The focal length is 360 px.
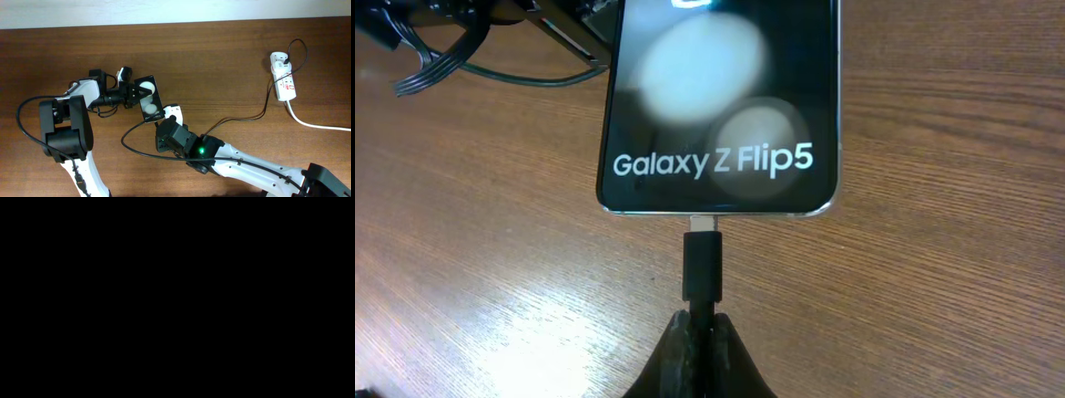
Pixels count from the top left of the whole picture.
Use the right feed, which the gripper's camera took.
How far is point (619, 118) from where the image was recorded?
0.370ft

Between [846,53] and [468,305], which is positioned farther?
[468,305]

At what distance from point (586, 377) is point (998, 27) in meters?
0.331

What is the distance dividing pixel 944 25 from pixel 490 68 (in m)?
0.429

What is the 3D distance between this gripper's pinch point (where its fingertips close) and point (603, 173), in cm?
5.6

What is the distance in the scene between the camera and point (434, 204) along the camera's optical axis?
1.214 ft

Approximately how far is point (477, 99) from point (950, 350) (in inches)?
17.84

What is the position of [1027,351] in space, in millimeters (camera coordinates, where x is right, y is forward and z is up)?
(144, 161, -69)

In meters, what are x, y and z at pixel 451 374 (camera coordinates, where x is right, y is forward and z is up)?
(-0.218, 0.304, -0.151)

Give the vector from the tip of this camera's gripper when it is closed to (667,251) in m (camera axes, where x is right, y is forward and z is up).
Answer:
(-0.027, 0.150, -0.002)

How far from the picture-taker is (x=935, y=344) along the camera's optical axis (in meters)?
0.174

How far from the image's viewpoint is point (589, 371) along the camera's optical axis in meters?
0.249

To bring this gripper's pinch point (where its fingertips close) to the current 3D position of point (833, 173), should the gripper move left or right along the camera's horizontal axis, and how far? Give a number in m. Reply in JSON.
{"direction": "right", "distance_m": 0.032}

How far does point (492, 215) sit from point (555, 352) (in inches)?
5.65

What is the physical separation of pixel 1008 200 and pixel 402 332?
49.1cm

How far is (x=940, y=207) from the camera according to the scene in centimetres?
18.7

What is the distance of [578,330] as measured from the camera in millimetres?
260

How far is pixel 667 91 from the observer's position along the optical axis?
4.29 inches

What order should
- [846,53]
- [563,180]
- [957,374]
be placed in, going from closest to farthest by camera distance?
[957,374] < [846,53] < [563,180]

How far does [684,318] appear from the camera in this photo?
86mm

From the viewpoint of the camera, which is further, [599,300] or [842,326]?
[599,300]

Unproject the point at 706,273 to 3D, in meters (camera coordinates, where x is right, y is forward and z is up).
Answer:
(0.000, 0.092, -0.019)

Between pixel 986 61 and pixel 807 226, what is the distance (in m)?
0.131

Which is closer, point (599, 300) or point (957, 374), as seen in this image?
point (957, 374)

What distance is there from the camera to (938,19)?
209mm

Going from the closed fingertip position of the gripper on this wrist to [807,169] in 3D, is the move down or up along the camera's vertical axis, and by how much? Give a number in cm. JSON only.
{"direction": "up", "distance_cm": 4.2}

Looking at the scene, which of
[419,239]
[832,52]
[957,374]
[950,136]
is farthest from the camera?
[419,239]
